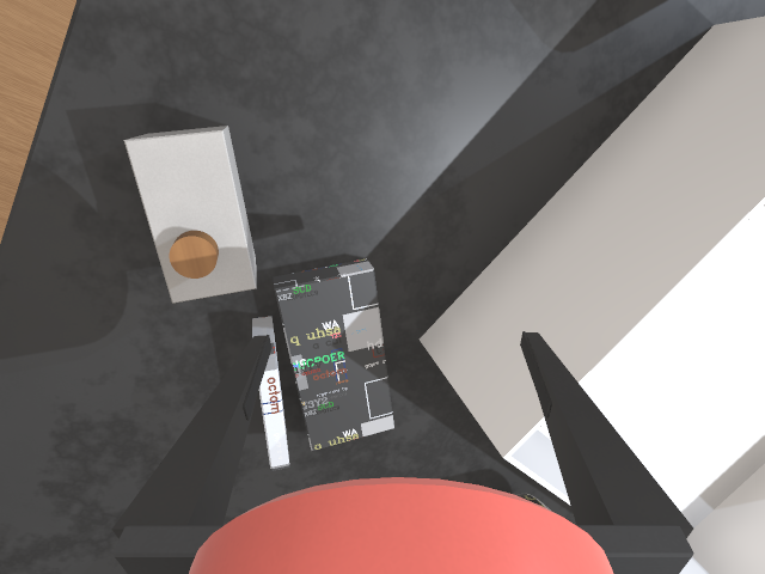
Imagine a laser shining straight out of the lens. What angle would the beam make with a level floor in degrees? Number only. 64
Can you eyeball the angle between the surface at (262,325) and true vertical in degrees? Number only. 0
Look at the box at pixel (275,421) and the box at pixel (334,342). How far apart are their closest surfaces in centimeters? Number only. 0.5
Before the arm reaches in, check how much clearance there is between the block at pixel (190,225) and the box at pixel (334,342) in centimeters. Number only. 1.2
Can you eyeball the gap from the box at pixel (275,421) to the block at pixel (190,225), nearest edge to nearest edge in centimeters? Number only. 3.0
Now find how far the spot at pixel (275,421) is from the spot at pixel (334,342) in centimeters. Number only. 4.7
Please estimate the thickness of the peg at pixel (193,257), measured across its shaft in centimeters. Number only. 1.6
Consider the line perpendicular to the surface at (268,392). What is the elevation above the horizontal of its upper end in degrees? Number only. 90
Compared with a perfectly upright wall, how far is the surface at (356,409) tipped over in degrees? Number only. 90
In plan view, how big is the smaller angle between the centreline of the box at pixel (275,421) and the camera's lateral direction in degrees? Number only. 89
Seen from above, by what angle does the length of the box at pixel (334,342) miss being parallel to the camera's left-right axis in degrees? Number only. 83
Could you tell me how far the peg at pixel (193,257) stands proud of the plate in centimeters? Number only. 0.8
